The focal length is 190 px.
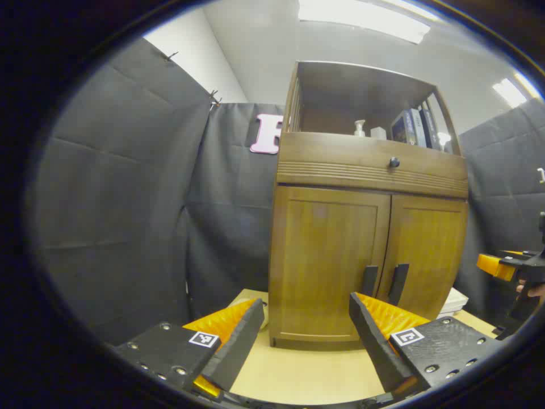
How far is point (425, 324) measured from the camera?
51mm

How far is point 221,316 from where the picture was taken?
102mm

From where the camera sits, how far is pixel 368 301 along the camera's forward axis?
107mm

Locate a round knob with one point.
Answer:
(394,162)

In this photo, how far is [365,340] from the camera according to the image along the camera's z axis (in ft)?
0.233
